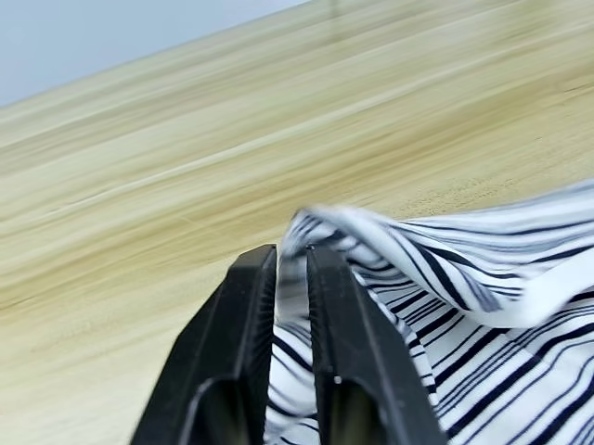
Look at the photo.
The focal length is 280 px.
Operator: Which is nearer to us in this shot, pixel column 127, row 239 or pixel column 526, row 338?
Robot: Pixel column 526, row 338.
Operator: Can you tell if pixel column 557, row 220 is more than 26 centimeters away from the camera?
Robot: Nope.
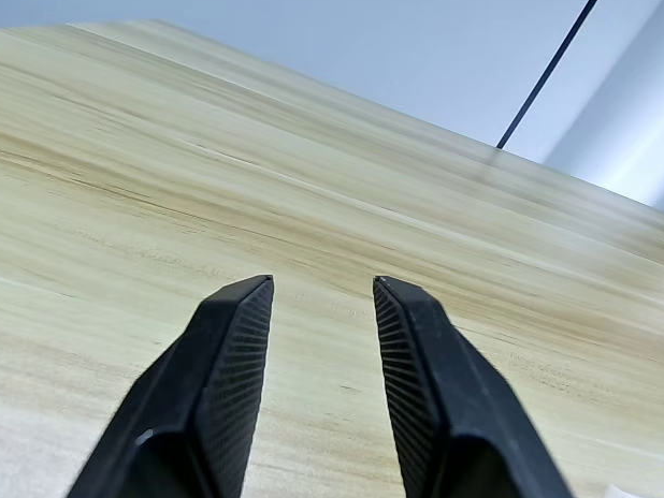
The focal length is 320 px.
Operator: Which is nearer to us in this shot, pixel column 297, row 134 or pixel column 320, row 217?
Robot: Pixel column 320, row 217.
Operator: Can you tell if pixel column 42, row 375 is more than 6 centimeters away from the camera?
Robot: Yep.
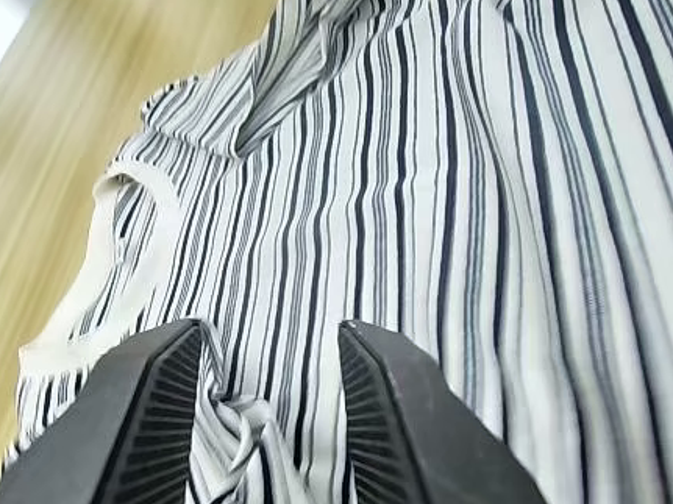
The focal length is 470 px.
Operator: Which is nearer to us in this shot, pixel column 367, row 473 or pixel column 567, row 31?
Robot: Pixel column 367, row 473.
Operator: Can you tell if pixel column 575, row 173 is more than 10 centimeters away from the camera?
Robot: Yep.
